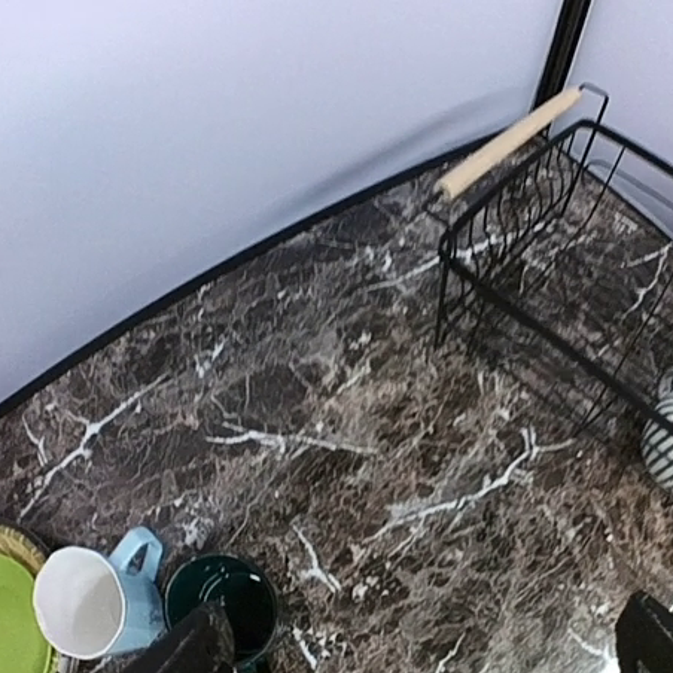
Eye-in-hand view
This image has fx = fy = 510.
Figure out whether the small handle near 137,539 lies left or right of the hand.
Left
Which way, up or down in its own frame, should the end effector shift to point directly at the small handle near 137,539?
Down
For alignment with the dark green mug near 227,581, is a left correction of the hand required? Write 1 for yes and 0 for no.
1
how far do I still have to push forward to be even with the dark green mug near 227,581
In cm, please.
21.7 cm
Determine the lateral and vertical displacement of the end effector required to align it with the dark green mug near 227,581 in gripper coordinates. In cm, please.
Left by 16.5 cm, then down by 24.7 cm
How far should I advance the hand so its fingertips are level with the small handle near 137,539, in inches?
6.9 in
